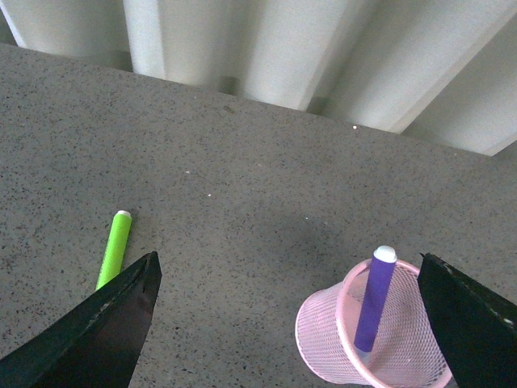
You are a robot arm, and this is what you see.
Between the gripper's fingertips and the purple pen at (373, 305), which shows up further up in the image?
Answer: The gripper's fingertips.
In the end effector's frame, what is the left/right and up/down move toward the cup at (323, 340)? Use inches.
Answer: Right 1.5 inches and down 5.3 inches.
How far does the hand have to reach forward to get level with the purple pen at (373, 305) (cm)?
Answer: About 8.1 centimeters.
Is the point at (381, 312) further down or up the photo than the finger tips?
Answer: Down.
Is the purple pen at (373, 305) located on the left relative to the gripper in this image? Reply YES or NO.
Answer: NO.
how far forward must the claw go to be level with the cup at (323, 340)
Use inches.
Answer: About 2.8 inches.
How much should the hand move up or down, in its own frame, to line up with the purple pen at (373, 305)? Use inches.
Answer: Down 4.3 inches.
